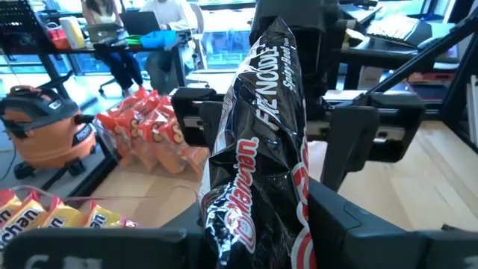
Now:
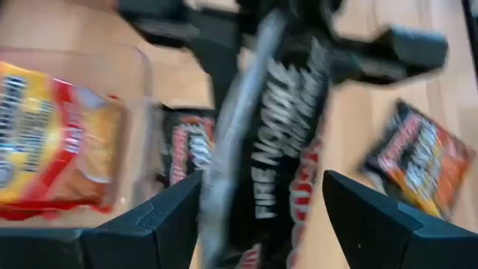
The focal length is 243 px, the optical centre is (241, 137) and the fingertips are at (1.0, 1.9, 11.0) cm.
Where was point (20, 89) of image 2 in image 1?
[101, 223]
